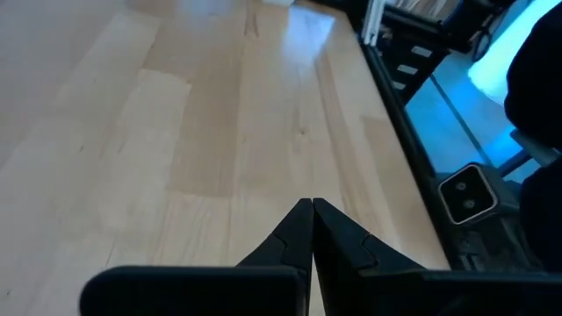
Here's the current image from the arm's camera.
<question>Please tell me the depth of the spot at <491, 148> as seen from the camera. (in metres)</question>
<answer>approximately 2.251 m</answer>
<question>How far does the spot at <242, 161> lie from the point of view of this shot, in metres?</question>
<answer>approximately 0.242 m</answer>
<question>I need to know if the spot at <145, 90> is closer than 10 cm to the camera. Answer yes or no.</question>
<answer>no</answer>
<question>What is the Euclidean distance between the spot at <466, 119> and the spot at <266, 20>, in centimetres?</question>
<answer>approximately 257.0 cm</answer>
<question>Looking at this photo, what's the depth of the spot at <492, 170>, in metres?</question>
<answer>approximately 0.250 m</answer>
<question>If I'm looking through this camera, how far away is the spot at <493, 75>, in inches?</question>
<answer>approximately 112.7 in</answer>
